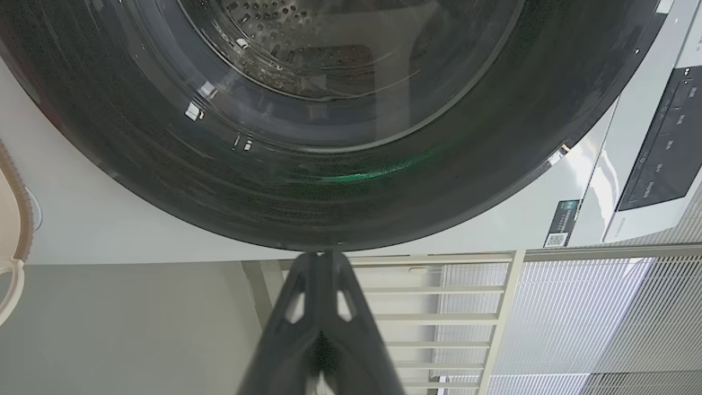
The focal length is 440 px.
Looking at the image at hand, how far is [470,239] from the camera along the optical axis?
511 mm

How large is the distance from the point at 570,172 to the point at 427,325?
6.021 feet

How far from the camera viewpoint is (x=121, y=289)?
0.876 m

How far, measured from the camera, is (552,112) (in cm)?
37.1

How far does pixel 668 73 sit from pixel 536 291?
191.8 centimetres

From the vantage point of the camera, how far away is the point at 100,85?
0.355 m

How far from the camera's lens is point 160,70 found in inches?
14.89

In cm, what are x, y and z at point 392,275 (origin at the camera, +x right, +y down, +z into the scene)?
(20.0, 37.4, 205.9)

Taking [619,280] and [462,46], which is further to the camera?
[619,280]

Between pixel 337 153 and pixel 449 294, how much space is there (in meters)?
1.776

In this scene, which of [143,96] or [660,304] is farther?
[660,304]

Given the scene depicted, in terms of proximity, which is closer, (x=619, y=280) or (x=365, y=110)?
(x=365, y=110)

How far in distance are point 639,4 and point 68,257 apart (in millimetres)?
633

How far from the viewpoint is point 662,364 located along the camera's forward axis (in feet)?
8.088

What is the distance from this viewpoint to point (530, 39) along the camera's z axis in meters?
0.356

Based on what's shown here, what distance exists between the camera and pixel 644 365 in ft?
8.111

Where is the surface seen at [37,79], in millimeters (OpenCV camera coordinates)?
(-254, -96, 341)

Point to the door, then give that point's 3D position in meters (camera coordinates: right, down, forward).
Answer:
(320,104), at (-0.029, -0.089, 0.432)
